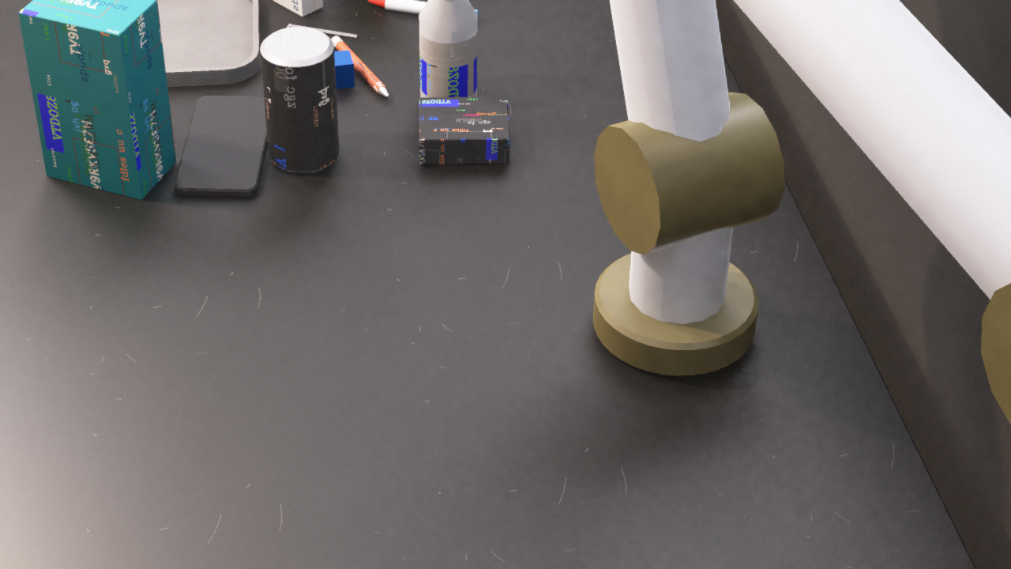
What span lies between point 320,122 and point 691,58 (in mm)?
425

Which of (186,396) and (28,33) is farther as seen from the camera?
(28,33)

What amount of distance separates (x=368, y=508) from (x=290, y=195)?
1.331 feet

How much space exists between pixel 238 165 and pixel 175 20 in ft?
0.931

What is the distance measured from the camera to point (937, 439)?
1554 mm

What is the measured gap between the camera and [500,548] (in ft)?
4.367

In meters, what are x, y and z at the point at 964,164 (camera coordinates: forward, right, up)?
(1.061, 0.266, 0.069)

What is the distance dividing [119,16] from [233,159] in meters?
0.186

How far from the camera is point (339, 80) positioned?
1.803 metres

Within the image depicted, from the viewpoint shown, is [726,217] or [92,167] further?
[92,167]

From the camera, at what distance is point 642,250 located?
141.7cm

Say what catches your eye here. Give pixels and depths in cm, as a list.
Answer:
- pen (362, 68): 182.2 cm
- box (100, 92): 159.7 cm

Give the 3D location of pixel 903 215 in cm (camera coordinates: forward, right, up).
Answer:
(158.5, 34.5, 6.0)

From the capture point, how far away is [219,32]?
1884 mm

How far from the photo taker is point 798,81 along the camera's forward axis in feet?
6.048

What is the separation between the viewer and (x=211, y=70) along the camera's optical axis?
1801 millimetres

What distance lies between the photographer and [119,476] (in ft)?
4.536

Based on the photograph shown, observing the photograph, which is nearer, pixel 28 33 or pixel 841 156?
pixel 28 33
